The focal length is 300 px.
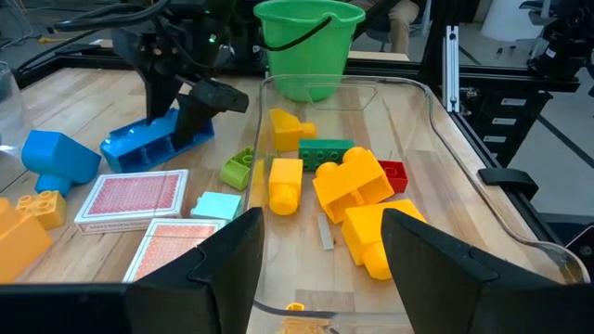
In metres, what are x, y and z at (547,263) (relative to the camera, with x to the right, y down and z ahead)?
(0.225, 0.084, 0.269)

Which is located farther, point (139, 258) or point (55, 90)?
point (55, 90)

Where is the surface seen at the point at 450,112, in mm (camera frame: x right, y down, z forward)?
(253, -96, 499)

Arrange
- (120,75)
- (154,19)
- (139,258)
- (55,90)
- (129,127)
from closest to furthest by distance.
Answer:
(139,258), (154,19), (129,127), (55,90), (120,75)

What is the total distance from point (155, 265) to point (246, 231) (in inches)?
7.43

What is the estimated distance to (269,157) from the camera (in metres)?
0.35

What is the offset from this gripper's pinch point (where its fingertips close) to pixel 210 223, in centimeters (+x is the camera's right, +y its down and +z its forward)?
(-8.9, 2.8, 15.8)

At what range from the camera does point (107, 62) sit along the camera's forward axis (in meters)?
0.59

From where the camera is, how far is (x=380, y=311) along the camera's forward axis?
0.23 metres

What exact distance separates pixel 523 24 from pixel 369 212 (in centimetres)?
414.0

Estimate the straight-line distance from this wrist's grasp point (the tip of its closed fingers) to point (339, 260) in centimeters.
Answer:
16.8

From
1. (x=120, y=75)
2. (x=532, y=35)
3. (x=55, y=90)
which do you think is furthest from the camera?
(x=532, y=35)

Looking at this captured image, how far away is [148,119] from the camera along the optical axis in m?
0.36

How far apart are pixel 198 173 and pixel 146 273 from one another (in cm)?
14.3

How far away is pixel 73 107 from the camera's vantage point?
46.6cm

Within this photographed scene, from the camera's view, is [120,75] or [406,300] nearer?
[406,300]

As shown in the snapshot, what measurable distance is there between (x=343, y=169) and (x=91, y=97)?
45.4 centimetres

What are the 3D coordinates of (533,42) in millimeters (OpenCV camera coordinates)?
(2617, -1427, 3320)

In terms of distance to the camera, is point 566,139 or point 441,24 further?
point 566,139

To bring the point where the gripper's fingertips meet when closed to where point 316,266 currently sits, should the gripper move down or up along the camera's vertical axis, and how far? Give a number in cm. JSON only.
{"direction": "down", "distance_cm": 6.4}

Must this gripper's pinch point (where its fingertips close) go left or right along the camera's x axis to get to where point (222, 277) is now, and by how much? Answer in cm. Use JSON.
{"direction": "left", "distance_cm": 2.6}

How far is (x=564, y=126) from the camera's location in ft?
7.27

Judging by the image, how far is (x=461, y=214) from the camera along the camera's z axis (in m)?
0.31

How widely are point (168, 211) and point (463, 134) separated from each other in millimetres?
413

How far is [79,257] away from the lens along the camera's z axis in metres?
0.26

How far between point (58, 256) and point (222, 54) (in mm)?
468

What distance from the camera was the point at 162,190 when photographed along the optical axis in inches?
11.76
